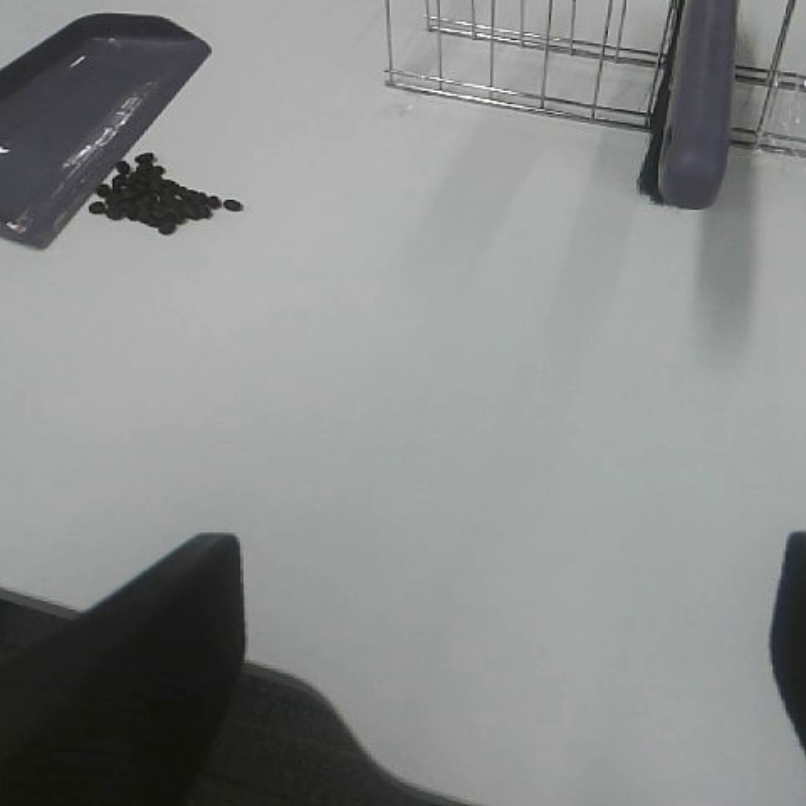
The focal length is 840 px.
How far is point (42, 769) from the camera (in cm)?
7.0
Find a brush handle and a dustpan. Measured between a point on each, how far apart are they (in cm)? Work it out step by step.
Brush handle: at (704, 62), depth ~ 40.1 cm
Dustpan: at (66, 109), depth ~ 56.2 cm
Difference across the image ~ 38.7 cm
Depth difference = 56.2 - 40.1 = 16.1 cm
Total distance = sqrt(difference across the image**2 + depth difference**2) = sqrt(38.7**2 + 16.1**2) = 41.9 cm
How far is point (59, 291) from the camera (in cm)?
46.7
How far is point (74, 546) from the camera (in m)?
0.376
